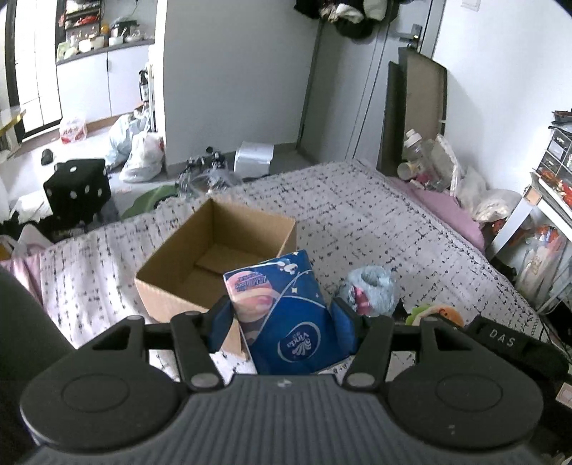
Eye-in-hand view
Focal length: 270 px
sensor-to-spot at pixel (382, 86) distance (millimeters) = 1107
greater camera distance (the spot at pixel (125, 71), the spot at pixel (226, 128)) = spot at pixel (125, 71)
the spot at pixel (352, 278) depth estimate (millimeters) = 376
deeper object, the spot at pixel (255, 92) vs the spot at pixel (471, 153) = spot at pixel (255, 92)
sensor-to-spot at pixel (295, 216) distance (millimeters) = 558
3D dist the spot at pixel (295, 216) to the spot at pixel (471, 153) (millimeters) = 860
